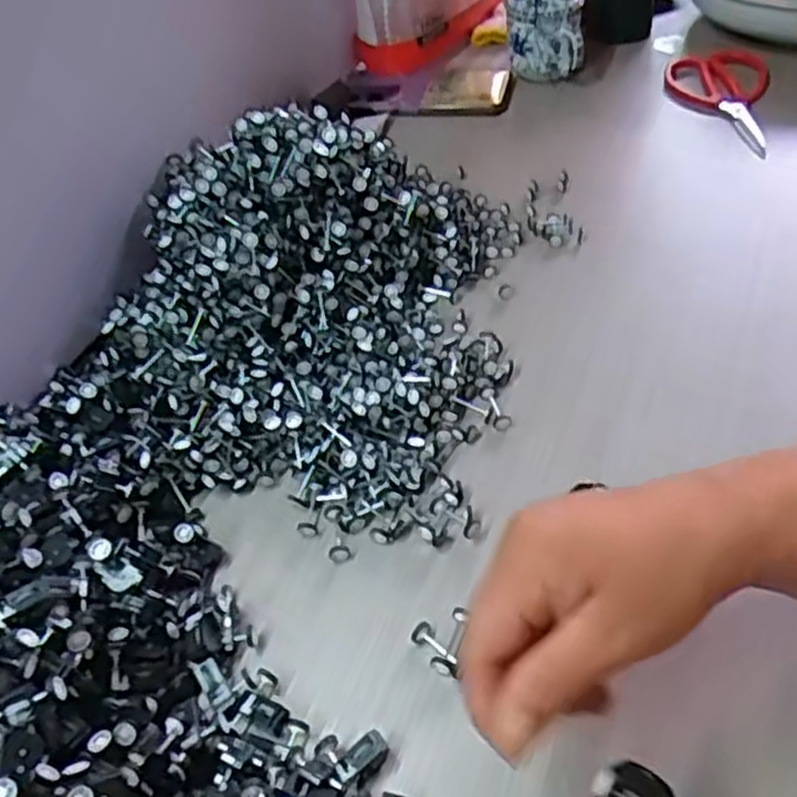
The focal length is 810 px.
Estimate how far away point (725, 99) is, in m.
0.718
